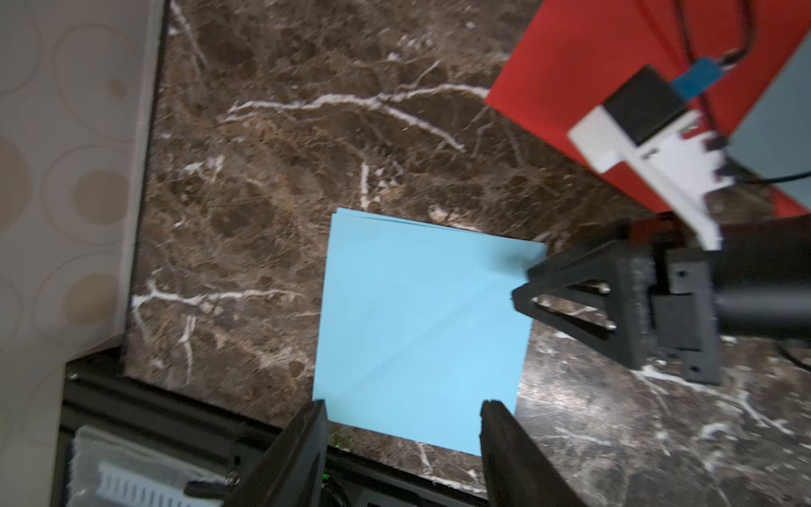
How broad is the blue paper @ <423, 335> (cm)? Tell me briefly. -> Approximately 18.9 cm.
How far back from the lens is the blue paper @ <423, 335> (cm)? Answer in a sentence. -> It's roughly 26.0 cm from the lens.
